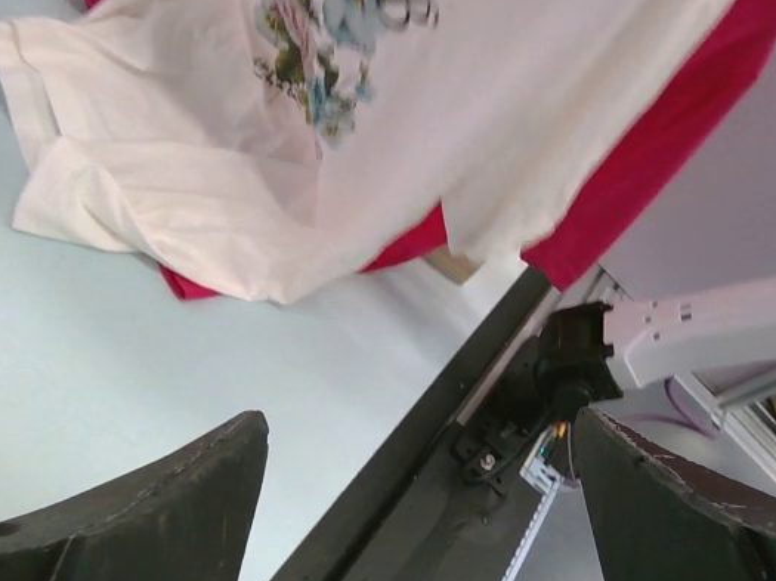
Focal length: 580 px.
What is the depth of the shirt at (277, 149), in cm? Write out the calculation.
Actual size ≈ 52.8 cm
Edges: (21, 149), (696, 149)
Size in pixels = 696 - 21 = 675 px
Distance = focal length * actual size / size in pixels = 580 * 52.8 / 675 = 45.4 cm
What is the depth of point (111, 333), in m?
0.438
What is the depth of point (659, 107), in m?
0.390
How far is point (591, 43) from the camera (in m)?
0.292
